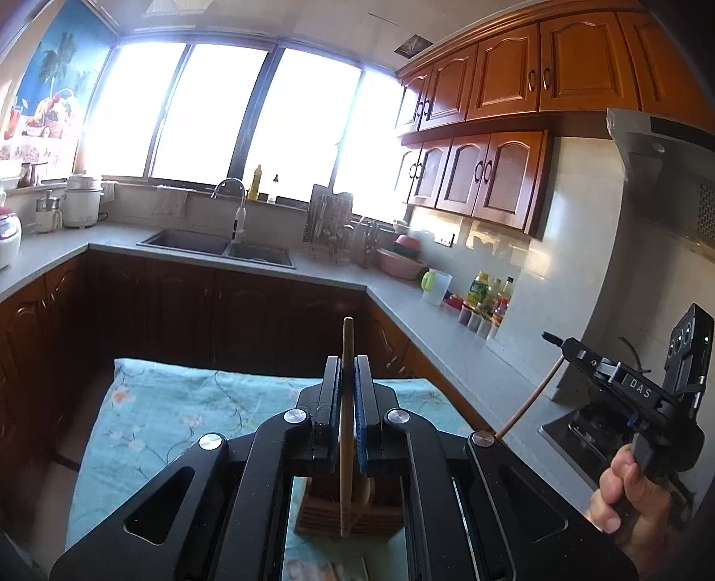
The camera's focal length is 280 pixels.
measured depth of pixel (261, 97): 145.6 cm
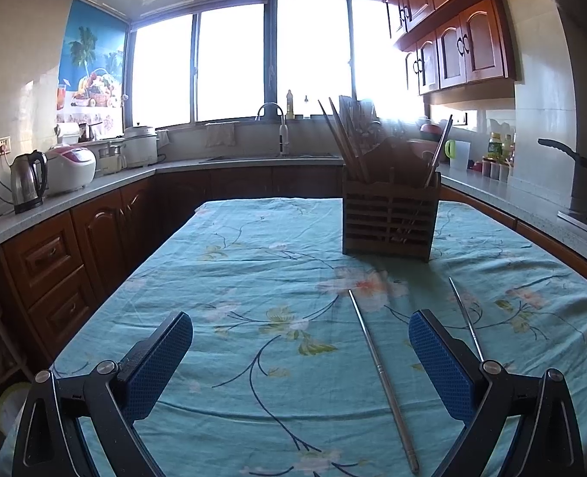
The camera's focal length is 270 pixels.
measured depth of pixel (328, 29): 167.7 cm
